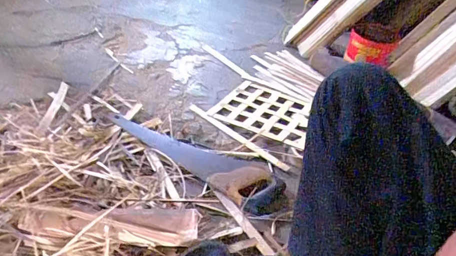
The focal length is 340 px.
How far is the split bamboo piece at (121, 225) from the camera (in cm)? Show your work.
Edges: (19, 224), (197, 229)
Real span: about 31.7 cm
Apparent span = sqrt((197 - 19)^2 + (229 - 224)^2) = 178 px
Depth = focal length * real span / apparent span = 340 * 31.7 / 178 = 60.6 cm
